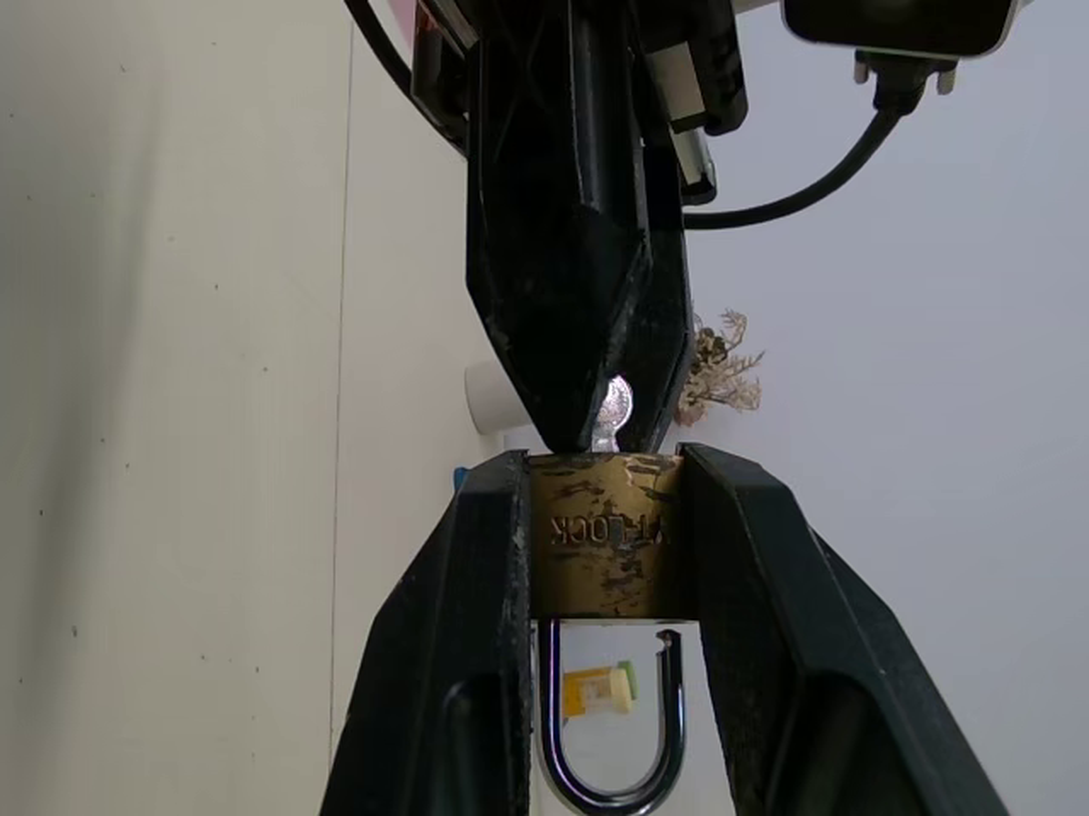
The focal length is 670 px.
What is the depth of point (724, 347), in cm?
70.7
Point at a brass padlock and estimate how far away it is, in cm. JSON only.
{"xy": [601, 549], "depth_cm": 9.2}
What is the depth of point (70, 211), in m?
0.24
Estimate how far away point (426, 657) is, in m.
0.06
